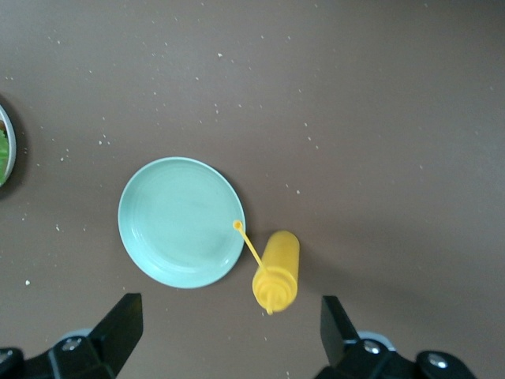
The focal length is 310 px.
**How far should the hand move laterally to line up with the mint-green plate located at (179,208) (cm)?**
Left 10.1cm.

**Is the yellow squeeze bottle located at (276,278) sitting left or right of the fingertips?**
Right.

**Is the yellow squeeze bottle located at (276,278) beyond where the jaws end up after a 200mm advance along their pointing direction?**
No.

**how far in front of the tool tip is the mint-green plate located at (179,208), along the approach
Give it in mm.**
306mm.

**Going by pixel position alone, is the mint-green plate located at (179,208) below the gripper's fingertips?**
No.

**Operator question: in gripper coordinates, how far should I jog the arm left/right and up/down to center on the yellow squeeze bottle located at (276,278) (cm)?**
Right 3.4cm, down 4.5cm.

